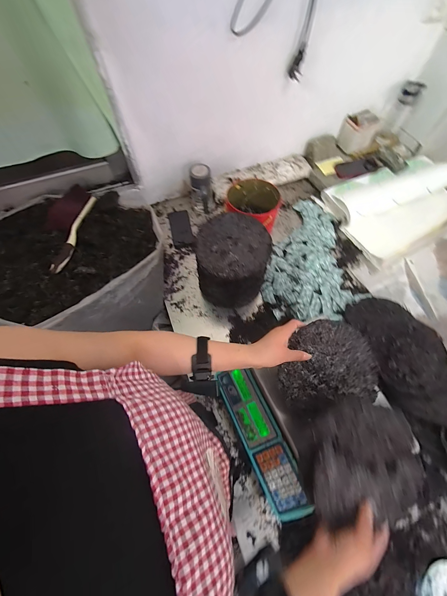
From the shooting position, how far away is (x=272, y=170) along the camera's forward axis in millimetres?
1012

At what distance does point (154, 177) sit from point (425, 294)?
1.02 m

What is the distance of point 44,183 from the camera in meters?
0.83

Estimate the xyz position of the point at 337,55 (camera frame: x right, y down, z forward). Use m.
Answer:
(0.352, -0.747, 0.785)

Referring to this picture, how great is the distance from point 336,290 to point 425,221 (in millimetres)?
439

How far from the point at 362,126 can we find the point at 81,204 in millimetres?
1062

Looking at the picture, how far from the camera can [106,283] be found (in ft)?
2.24

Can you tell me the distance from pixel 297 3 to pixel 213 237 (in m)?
0.62

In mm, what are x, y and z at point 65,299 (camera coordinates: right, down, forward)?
(-415, 5, 670)

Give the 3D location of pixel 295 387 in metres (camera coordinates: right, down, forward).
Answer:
(0.139, 0.172, 0.490)

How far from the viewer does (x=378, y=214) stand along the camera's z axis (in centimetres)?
92.3

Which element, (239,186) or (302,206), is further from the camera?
(302,206)

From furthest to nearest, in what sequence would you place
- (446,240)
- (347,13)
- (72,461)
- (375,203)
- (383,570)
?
(446,240) → (375,203) → (347,13) → (383,570) → (72,461)

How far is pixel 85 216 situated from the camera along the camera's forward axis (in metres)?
0.79

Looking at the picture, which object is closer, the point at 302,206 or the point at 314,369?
the point at 314,369

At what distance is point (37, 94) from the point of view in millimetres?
604

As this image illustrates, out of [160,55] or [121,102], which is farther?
[121,102]

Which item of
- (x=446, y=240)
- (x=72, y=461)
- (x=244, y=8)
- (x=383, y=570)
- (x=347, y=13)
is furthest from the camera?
(x=446, y=240)

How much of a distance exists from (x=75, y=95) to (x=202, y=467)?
0.83 m

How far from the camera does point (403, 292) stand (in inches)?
32.76

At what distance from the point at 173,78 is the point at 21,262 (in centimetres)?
64.9

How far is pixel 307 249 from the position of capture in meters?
0.87

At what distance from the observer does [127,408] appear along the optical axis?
239mm
